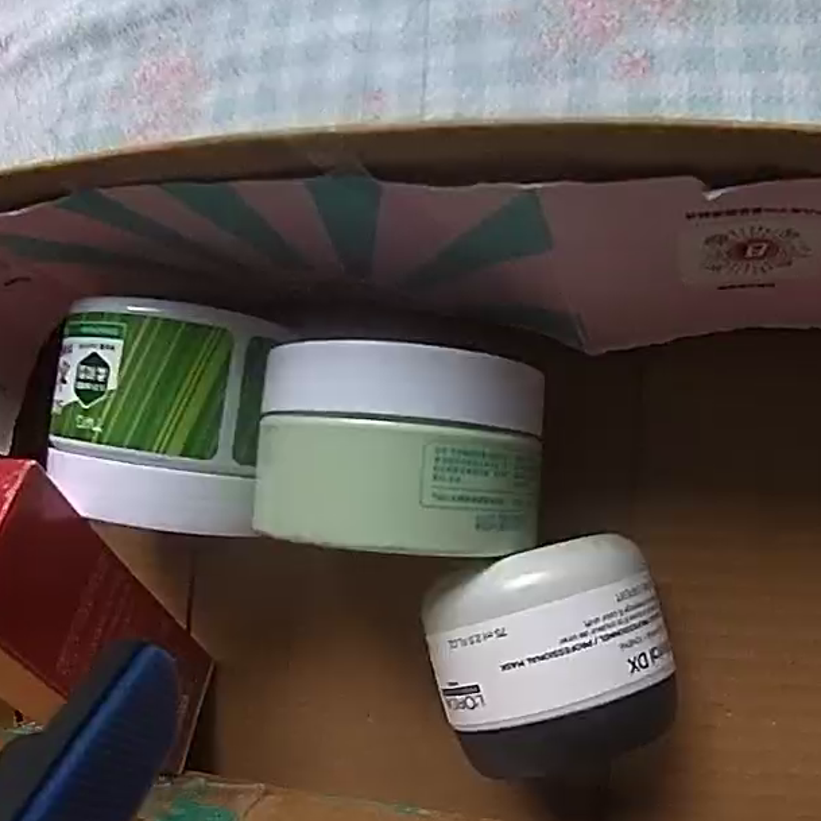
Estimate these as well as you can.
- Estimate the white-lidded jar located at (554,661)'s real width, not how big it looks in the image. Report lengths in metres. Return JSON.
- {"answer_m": 0.052}
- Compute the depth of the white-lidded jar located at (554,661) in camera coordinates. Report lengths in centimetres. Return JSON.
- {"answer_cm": 16.5}
